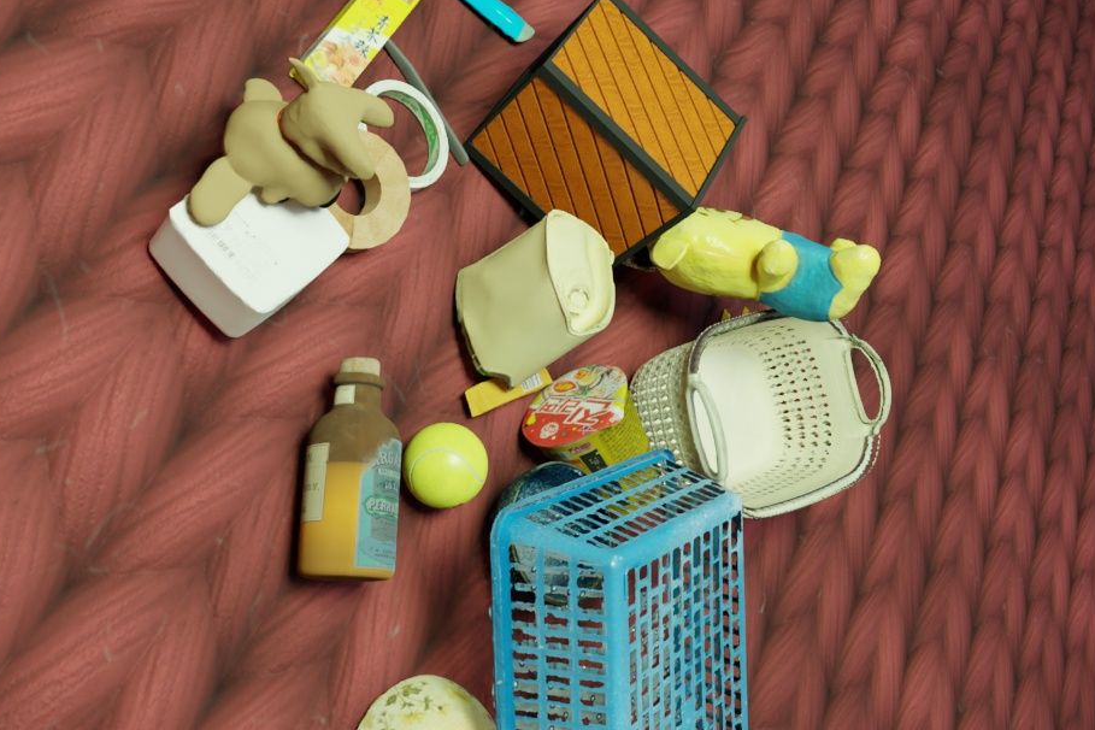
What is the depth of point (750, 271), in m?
0.97
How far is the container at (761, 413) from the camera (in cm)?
106.1
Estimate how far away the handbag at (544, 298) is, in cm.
91.1
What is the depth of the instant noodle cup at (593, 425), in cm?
96.4
